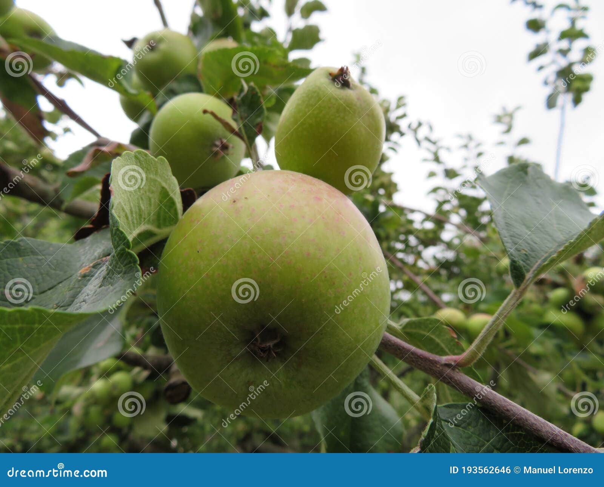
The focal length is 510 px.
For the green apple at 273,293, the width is 2.4 inches.
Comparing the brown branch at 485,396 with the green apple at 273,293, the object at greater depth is the brown branch.
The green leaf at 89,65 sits 8.0 inches from the camera.
